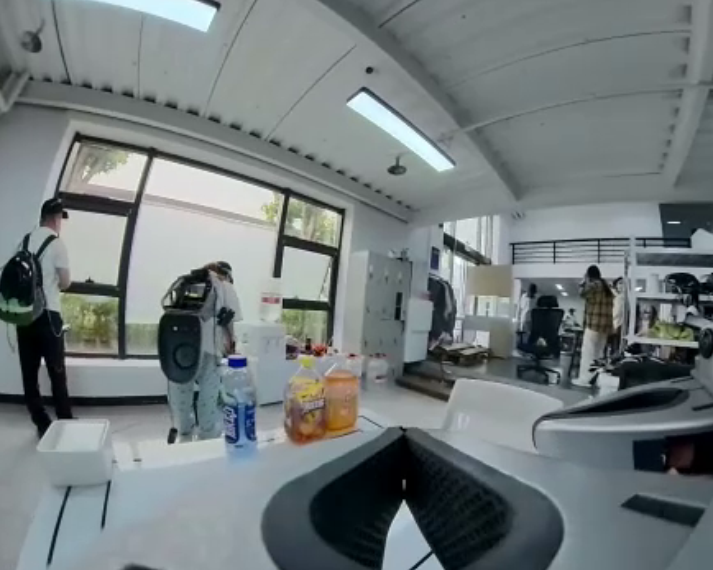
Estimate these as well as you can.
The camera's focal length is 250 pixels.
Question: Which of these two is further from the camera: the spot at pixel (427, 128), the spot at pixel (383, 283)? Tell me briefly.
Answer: Looks like the spot at pixel (383, 283).

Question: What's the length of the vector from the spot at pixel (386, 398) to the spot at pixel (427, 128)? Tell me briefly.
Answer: approx 3.06 m

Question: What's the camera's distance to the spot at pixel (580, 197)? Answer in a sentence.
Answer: I'd say 2.22 m.

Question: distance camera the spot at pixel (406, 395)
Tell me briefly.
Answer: Somewhere near 3.00 m.

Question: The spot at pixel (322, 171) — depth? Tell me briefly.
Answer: Close to 3.18 m.

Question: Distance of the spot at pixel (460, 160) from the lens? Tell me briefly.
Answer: Roughly 2.57 m from the viewpoint.

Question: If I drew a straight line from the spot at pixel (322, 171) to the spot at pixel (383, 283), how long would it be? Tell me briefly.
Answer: approx 1.70 m

